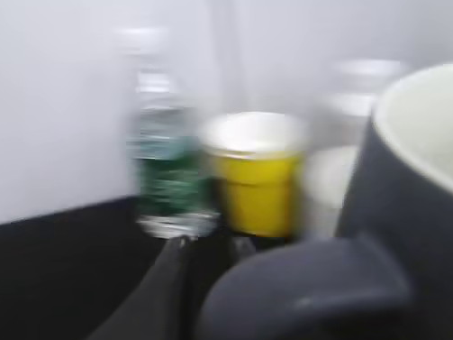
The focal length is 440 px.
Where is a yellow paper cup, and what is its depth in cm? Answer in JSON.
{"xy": [257, 158], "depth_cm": 31.6}
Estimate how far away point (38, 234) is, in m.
0.390
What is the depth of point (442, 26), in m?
0.437
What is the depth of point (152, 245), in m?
0.356
